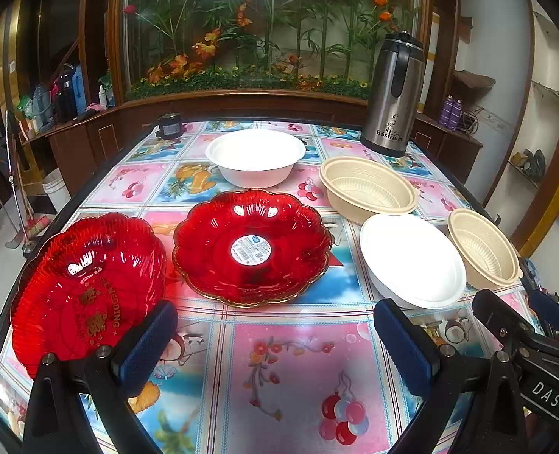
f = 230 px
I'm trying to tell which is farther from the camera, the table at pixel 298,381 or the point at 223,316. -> point at 223,316
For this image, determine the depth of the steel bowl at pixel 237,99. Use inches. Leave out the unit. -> No steel bowl in this image.
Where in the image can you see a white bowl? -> 410,260
